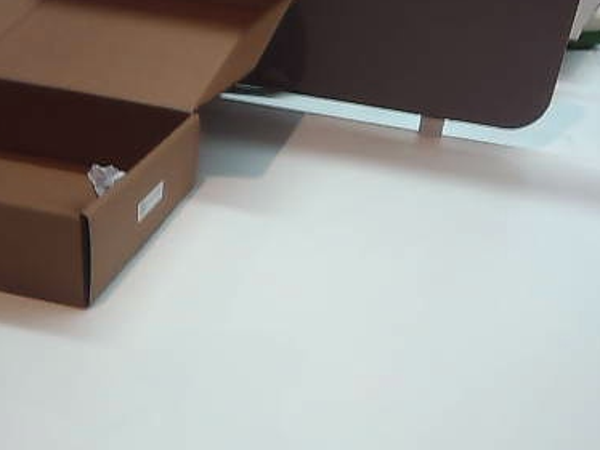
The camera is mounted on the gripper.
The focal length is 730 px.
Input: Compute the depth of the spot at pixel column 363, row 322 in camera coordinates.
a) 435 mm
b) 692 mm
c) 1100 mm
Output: a) 435 mm
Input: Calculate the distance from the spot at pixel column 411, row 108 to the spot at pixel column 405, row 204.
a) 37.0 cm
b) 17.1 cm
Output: b) 17.1 cm
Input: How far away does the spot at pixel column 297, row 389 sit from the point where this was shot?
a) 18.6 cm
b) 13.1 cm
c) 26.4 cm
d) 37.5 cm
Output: d) 37.5 cm
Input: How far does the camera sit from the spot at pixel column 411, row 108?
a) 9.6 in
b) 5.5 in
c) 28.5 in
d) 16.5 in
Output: c) 28.5 in
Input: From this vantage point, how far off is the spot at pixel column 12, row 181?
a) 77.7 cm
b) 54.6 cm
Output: b) 54.6 cm
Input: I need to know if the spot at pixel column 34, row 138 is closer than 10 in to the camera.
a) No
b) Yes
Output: a) No
